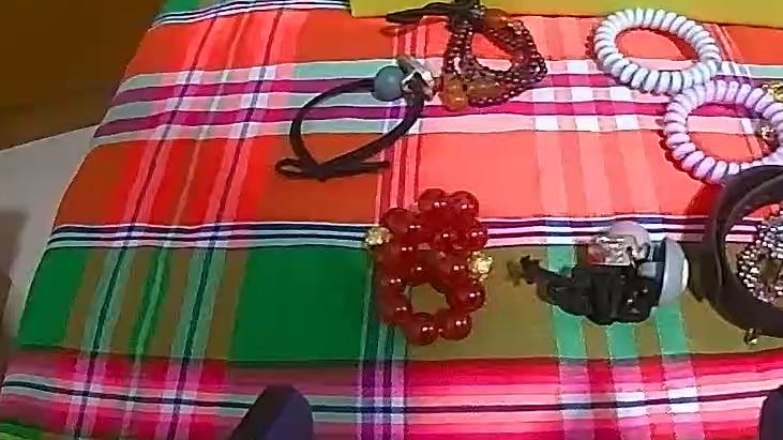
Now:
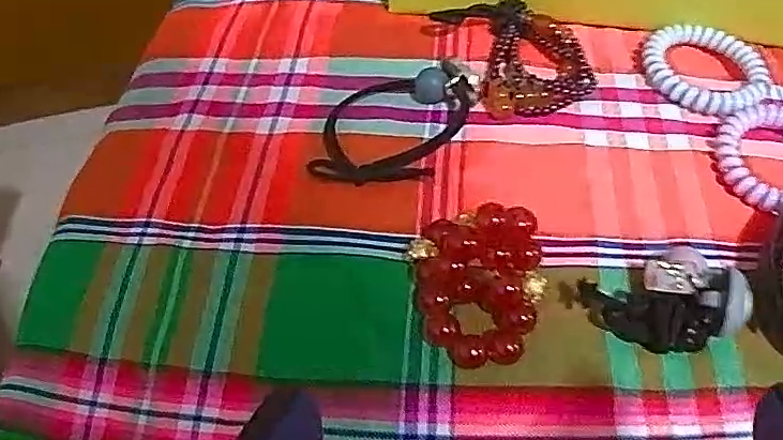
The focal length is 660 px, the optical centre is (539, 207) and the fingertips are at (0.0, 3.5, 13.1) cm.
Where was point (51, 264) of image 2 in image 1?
[45, 271]
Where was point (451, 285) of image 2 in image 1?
[403, 268]
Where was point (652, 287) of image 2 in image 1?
[595, 261]
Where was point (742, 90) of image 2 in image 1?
[692, 68]
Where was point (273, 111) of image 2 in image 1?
[244, 117]
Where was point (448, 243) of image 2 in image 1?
[397, 229]
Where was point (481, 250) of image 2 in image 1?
[428, 233]
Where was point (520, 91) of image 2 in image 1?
[472, 83]
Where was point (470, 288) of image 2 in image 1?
[422, 270]
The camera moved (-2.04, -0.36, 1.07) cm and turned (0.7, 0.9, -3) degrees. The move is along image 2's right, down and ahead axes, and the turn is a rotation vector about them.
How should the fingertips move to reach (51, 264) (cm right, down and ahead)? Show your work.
Match in image 1: (45, 271)
Lens distortion: too large to triangulate
Depth by eye: about 18.2 cm
Right of the camera: about -16.9 cm
Down from the camera: about 2.0 cm
Offset = (right, down, depth) - fingertips = (-16.9, 2.0, 18.2) - (0.0, 3.5, 13.1) = (-16.9, -1.5, 5.1) cm
If I closed now, would that point be between the fingertips? no
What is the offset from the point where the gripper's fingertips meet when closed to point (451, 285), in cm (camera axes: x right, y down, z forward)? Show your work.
Match in image 1: (403, 268)
Lens distortion: small
Without the rotation = (403, 268) rotated by (-0.7, -0.9, 3) degrees = (389, 269)
Parallax in x = 389 - 451 = -62 px
Pixels from centre = 389 - 539 = -150 px
Depth = (focal length * move right - pixels from centre * move ahead) / parallax = (660 * (-2.04) - (-150) * 1.07) / (-62) = (-1346.4 - (-160.5)) / (-62) = -1185.9 / (-62) = 19.1 cm
Right of the camera = (x - centre x) * depth / focal length = (451 - 539) * 19.1 / 660 = -2.5 cm
Down from the camera = (y - centre y) * depth / focal length = (285 - 207) * 19.1 / 660 = 2.3 cm
Offset = (right, down, depth) - fingertips = (-2.5, 2.3, 19.1) - (0.0, 3.5, 13.1) = (-2.5, -1.2, 6.0) cm
If I closed now, would that point be between the fingertips? no
